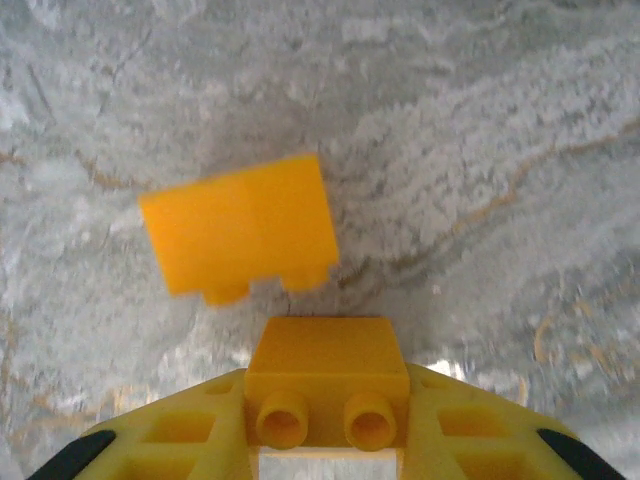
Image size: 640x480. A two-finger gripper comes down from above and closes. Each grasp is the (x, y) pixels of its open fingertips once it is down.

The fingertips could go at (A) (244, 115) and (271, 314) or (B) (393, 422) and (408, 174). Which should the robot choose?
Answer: A

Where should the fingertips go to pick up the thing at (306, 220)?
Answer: [[240, 115], [288, 313]]

